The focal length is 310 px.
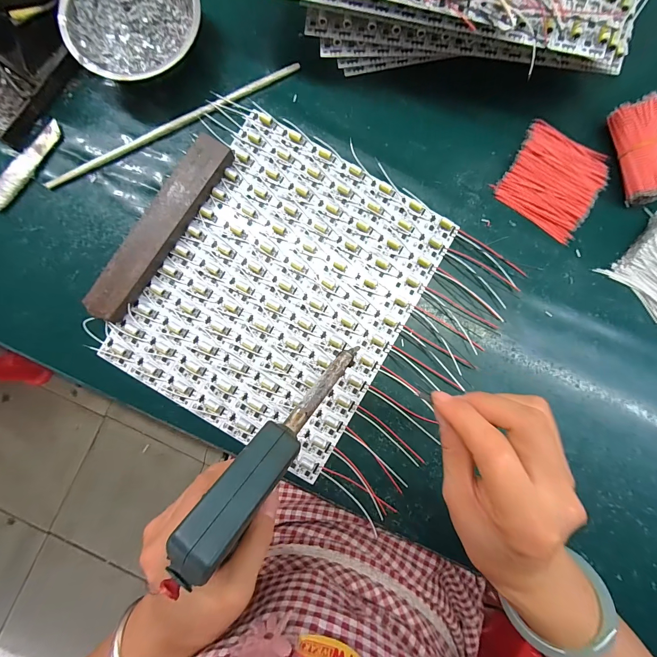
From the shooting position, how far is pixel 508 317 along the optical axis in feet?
1.002

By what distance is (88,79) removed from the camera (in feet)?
1.047

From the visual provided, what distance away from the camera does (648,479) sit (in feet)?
0.971

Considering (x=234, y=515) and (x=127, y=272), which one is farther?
(x=127, y=272)

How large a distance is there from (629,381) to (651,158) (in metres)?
0.208

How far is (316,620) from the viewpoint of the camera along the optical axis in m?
0.208

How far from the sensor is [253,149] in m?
0.312

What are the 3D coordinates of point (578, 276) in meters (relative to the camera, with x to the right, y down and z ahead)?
(0.248, -0.051, 0.307)

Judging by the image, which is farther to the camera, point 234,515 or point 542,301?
point 542,301

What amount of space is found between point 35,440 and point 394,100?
1.344m

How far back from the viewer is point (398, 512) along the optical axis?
0.964ft

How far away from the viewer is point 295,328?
0.303 meters

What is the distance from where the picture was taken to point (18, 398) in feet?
3.207

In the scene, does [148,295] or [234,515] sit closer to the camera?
[234,515]

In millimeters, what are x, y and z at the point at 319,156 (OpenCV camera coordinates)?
(-9, -173, 310)

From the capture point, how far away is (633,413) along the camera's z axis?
299 mm

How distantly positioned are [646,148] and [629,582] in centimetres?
40.0

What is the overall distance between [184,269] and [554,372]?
37.8cm

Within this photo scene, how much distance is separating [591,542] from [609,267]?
26.4cm

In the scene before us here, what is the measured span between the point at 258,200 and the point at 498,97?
0.940ft

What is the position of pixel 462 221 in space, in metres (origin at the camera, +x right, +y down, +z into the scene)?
(0.135, -0.107, 0.311)
